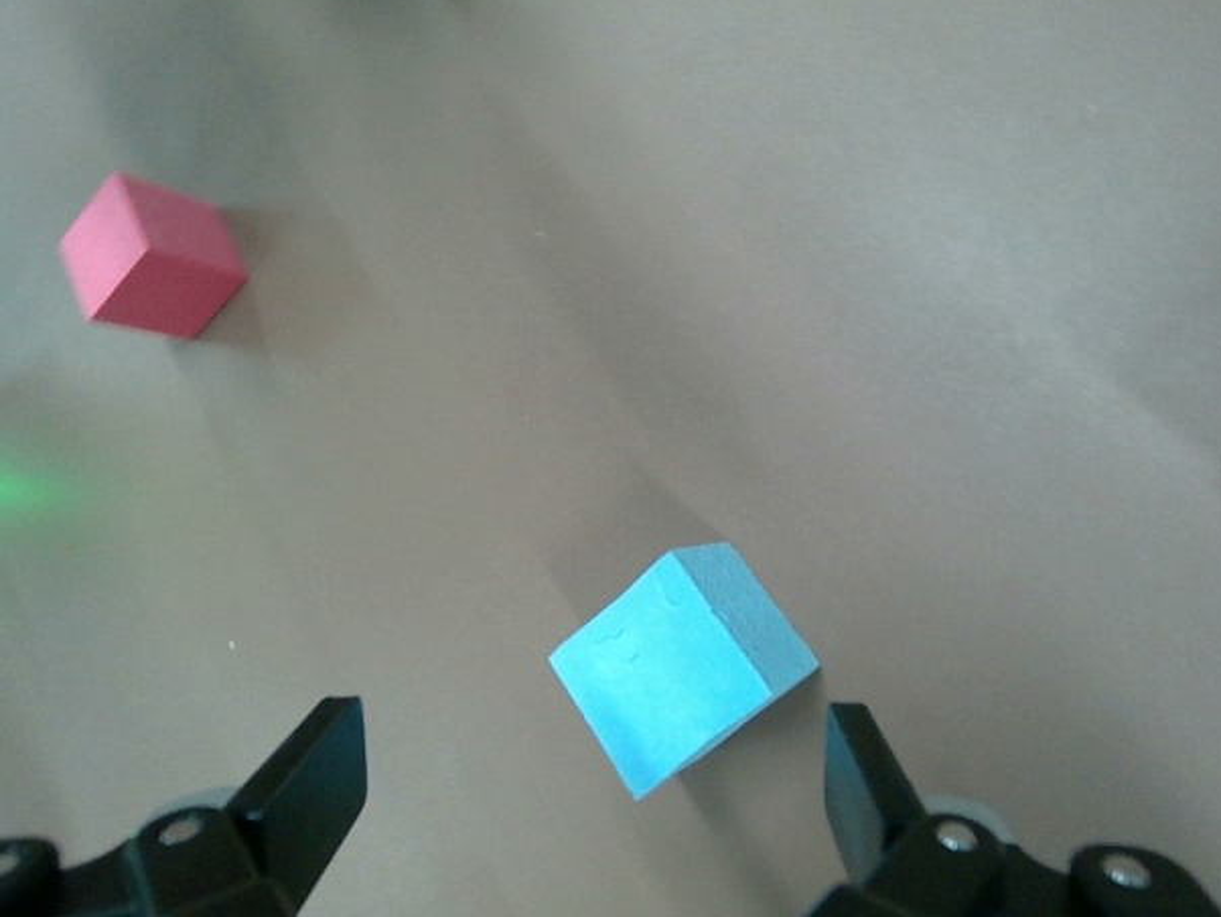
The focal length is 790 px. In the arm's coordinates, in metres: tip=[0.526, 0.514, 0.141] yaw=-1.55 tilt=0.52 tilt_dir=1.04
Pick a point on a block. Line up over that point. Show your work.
Block: pixel (692, 652)
Going straight down, the gripper lands at: (749, 659)
Error right in the image ~ -0.018 m
Error up in the image ~ 0.002 m
Image right, in the arm's axes = (cos(yaw), sin(yaw)) = (cos(-1.55), sin(-1.55)) = (0.021, -1.000)
Image up, in the arm's axes = (-sin(yaw), cos(yaw)) = (1.000, 0.021)
Move = error right * image right + error up * image up = -0.018 * (0.021, -1.000) + 0.002 * (1.000, 0.021) = (0.002, 0.018) m
New position = tip + move = (0.526, 0.514) + (0.002, 0.018) = (0.528, 0.532) m
Distance to move = sqrt(0.002**2 + 0.018**2) = 0.018 m
Lined up before moving (within 0.02 m)? 0.018 < 0.02, so yes
